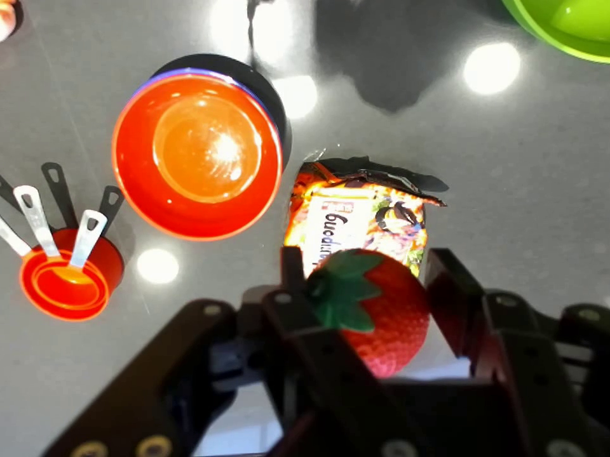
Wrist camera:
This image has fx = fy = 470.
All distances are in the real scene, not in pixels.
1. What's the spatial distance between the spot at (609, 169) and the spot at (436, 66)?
Looks like 7.5 in.
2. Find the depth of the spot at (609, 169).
Close to 17.2 in.
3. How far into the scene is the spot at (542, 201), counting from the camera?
About 17.8 in.
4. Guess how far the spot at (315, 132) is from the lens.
Roughly 16.6 in.
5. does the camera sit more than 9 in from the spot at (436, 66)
Yes
